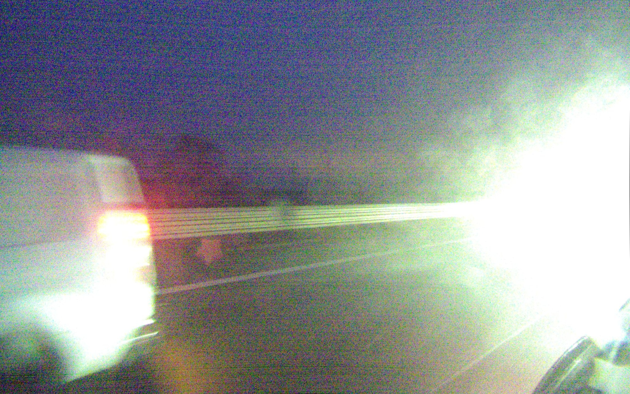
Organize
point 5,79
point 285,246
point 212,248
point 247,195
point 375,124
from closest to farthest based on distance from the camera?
point 5,79 → point 375,124 → point 212,248 → point 285,246 → point 247,195

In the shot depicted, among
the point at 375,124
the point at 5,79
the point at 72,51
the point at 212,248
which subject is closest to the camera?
the point at 5,79

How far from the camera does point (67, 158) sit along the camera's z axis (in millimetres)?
2161

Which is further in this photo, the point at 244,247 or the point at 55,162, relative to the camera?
the point at 244,247

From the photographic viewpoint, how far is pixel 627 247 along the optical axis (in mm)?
9338

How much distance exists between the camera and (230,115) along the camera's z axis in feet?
9.16

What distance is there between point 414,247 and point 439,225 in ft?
23.2

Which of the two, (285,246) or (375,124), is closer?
(375,124)

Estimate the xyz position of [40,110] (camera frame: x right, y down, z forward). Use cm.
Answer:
(-169, -50, 203)

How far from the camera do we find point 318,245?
9.70 metres

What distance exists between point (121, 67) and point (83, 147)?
58 cm

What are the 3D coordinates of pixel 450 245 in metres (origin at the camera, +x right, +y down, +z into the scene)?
(4.14, 1.48, 9.64)

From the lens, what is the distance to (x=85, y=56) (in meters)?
2.05

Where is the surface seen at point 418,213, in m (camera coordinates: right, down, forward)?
(5.04, 0.90, 15.17)

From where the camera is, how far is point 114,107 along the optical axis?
7.43 feet

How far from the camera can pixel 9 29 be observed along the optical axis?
1.95 metres

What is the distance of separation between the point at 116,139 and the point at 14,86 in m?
0.60

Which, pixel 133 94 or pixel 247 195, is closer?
pixel 133 94

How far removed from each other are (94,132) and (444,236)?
1135 cm

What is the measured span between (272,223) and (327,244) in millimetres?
1838

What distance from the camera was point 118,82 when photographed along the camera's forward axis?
7.27 ft

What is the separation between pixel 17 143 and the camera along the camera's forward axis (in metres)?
2.01

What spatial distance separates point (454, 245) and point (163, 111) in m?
9.14
